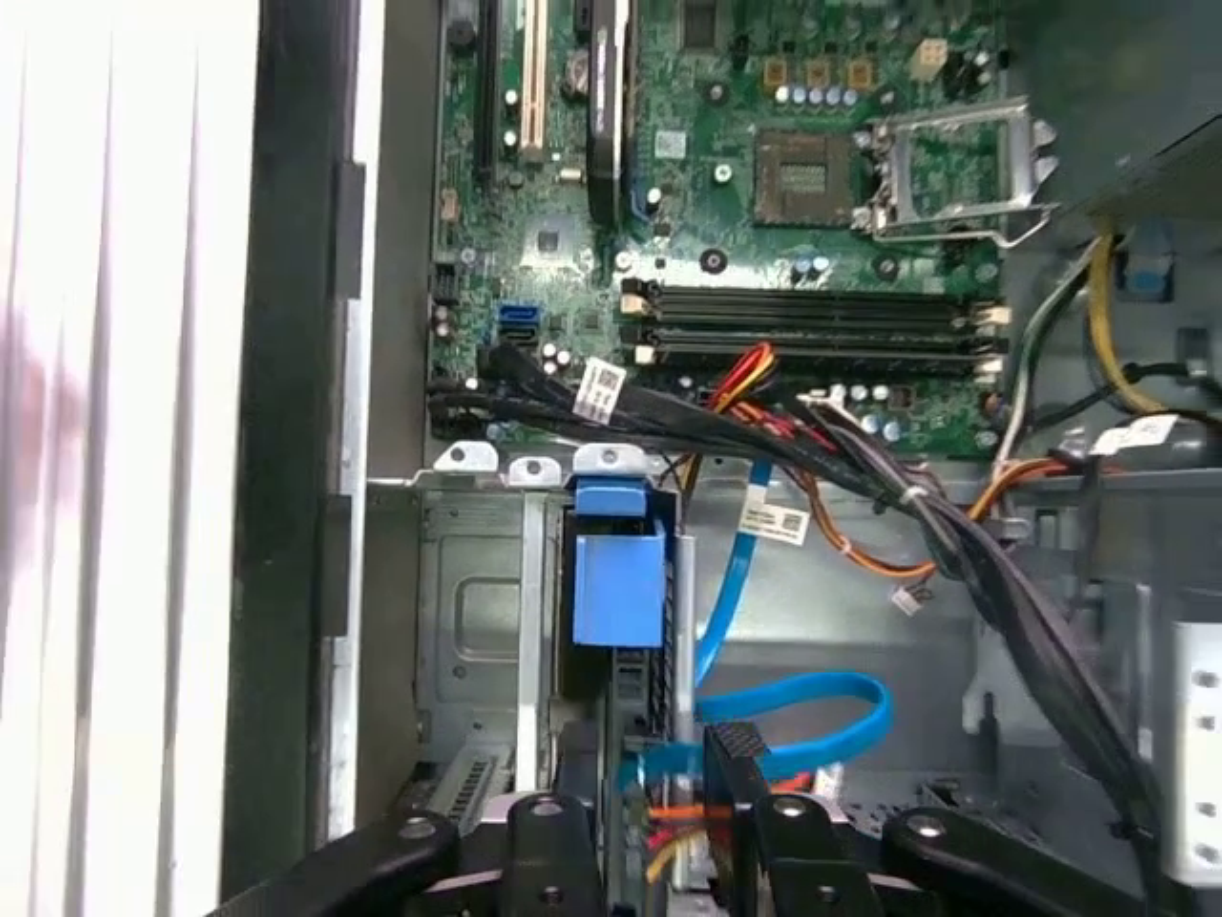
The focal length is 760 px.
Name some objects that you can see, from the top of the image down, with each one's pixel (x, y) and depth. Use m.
- green motherboard: [745, 184], 0.327 m
- blue plastic latch: [1146, 255], 0.332 m
- yellow wire: [1102, 256], 0.309 m
- orange wire: [1033, 469], 0.295 m
- blue plastic latch: [615, 497], 0.177 m
- blue plastic latch: [619, 579], 0.179 m
- blue flat cable: [728, 600], 0.275 m
- black cable bundle: [1037, 633], 0.220 m

